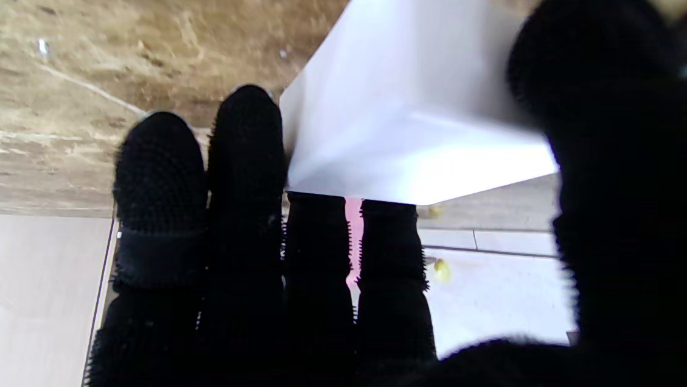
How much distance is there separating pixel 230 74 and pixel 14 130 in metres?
0.142

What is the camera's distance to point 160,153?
0.228ft

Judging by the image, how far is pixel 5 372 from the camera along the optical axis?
430 mm

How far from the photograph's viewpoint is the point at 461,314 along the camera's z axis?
0.698 metres

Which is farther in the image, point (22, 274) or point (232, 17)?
point (22, 274)

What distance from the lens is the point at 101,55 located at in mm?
112

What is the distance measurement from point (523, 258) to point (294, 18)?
88.2 centimetres

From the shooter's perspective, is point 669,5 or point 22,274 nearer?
point 669,5

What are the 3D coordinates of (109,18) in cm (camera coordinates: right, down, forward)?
(-7.3, -5.5, 9.6)

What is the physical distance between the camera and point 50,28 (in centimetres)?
9.8

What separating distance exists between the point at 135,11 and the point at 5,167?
0.753 feet

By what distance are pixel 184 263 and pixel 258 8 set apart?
77mm

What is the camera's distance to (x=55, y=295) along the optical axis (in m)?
0.475

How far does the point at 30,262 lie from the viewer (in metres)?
0.473

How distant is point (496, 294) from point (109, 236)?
77.1 cm

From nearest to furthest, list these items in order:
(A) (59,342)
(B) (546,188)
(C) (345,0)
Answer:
(C) (345,0), (B) (546,188), (A) (59,342)

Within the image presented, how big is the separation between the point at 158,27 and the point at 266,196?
0.069 meters

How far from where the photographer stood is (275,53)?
0.383 feet

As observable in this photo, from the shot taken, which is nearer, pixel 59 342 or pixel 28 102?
pixel 28 102

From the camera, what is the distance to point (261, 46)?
113 mm

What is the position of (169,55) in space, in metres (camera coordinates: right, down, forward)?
(-0.063, -0.050, 0.114)

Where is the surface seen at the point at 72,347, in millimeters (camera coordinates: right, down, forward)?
(-405, 231, 468)

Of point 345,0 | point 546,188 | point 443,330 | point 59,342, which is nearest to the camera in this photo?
point 345,0
